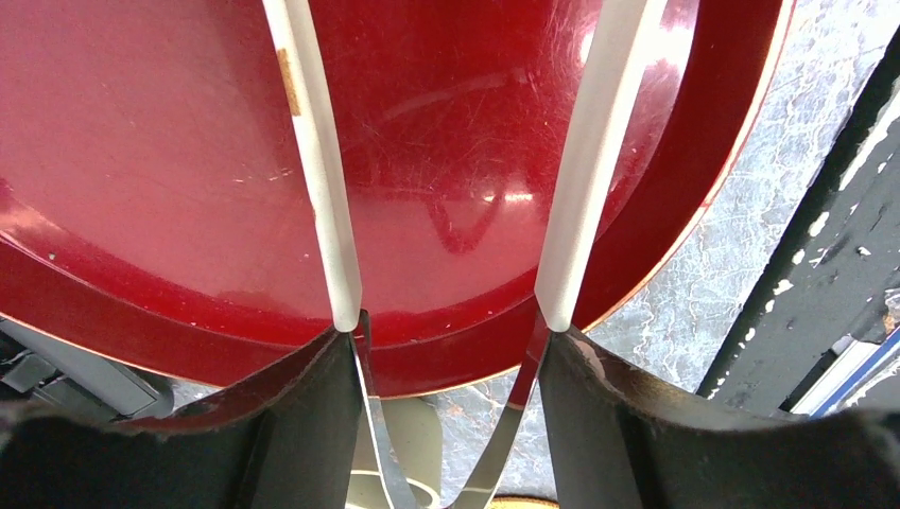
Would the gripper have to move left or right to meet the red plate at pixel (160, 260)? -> Left.
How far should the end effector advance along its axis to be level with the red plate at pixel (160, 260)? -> 2 in.
